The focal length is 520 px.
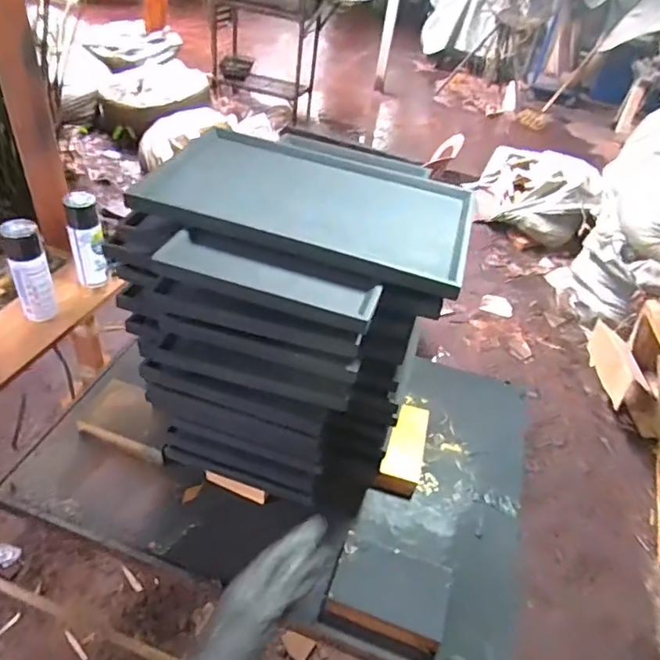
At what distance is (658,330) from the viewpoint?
210.9 centimetres

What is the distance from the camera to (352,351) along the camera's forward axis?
574mm

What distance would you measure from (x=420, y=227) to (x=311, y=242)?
0.499ft

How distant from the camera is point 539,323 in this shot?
9.023 feet

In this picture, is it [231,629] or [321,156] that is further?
[321,156]

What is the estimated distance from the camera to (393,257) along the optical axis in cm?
59.4

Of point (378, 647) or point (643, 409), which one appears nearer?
point (378, 647)

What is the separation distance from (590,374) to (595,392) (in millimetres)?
102

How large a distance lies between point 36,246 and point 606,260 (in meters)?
2.470

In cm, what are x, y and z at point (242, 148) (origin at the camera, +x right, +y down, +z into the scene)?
(-12.7, -26.5, 76.6)

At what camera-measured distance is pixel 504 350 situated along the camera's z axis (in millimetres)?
2546

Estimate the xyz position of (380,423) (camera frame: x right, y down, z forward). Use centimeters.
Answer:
(7.2, 13.3, 75.0)

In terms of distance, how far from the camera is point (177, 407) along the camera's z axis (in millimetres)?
731

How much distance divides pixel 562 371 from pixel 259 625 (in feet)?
7.553

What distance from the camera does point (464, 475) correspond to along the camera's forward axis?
94.5 centimetres

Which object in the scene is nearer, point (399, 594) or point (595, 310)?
point (399, 594)

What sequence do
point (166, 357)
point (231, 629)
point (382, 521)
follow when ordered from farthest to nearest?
1. point (382, 521)
2. point (166, 357)
3. point (231, 629)

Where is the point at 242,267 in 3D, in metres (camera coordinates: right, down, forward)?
(-0.099, -0.071, 0.593)

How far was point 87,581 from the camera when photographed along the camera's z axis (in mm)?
1468

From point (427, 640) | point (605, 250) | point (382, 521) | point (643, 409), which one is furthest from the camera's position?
point (605, 250)

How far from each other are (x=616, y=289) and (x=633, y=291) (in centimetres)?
13.4

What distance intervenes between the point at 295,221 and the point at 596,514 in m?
1.661

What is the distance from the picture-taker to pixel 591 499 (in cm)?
181.3
